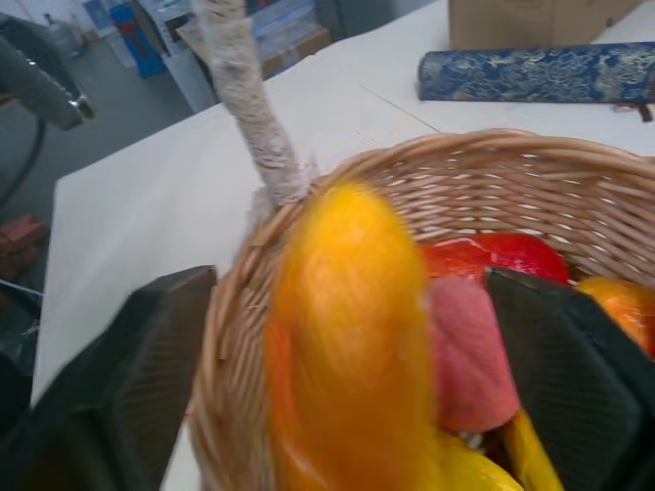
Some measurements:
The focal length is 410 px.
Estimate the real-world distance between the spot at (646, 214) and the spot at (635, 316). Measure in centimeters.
Best guess: 4.7 centimeters.

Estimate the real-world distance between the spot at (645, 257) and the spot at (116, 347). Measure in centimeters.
Best guess: 20.7 centimeters.

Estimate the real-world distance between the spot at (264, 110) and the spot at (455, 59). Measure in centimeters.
Best guess: 31.3 centimeters.

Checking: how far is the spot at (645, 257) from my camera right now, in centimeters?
Estimated at 17.4 centimeters.

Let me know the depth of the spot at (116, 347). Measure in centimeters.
About 6.3 centimeters.

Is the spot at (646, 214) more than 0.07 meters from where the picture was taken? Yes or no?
yes

